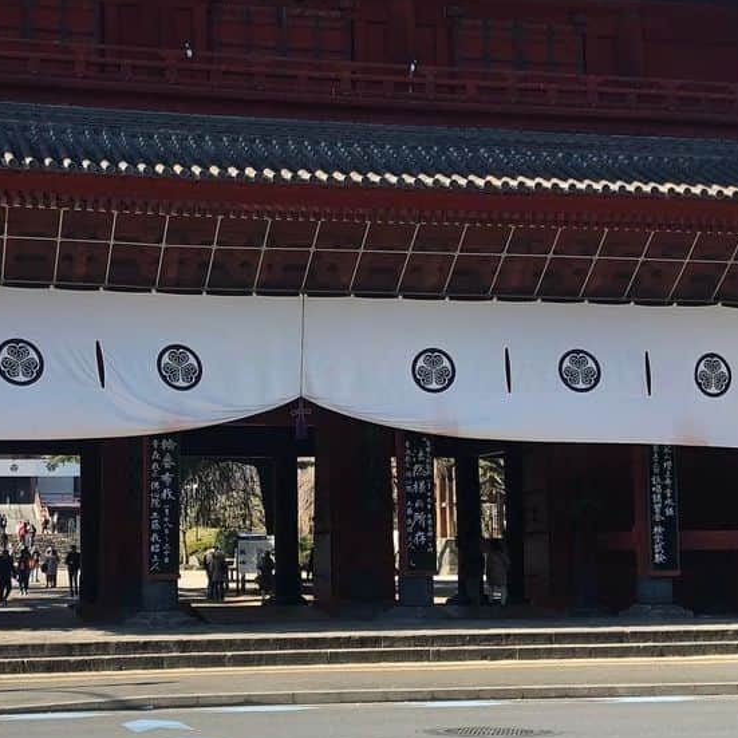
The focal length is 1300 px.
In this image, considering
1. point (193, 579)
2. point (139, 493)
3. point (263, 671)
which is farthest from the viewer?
point (193, 579)

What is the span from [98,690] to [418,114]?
1084 centimetres

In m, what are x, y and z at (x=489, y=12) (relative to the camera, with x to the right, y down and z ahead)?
(2.03, -6.09, 22.77)

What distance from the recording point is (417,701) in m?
14.5

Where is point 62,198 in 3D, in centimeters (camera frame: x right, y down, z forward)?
(-407, -226, 1707)

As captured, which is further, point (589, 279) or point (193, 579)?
point (193, 579)

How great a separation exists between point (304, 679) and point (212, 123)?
878 cm

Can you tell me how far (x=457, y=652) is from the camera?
59.9 ft

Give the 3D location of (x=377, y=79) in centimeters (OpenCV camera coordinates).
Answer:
(11, -463, 2114)

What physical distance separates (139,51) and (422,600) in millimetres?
9737

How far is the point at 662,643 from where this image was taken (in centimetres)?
1900

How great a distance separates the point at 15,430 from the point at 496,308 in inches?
296

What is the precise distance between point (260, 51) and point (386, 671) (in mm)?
10504

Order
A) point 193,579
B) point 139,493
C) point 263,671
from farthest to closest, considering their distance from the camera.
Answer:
point 193,579 > point 139,493 > point 263,671

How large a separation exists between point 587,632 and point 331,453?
5993 millimetres

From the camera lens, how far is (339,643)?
18.1m

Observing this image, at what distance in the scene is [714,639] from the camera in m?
19.1

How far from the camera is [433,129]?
21.0m

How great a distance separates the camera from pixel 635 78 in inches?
874

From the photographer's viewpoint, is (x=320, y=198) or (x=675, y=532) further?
(x=675, y=532)

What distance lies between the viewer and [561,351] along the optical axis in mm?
20441

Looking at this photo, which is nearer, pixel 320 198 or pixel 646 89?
pixel 320 198

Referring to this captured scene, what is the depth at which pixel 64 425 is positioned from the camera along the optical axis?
712 inches
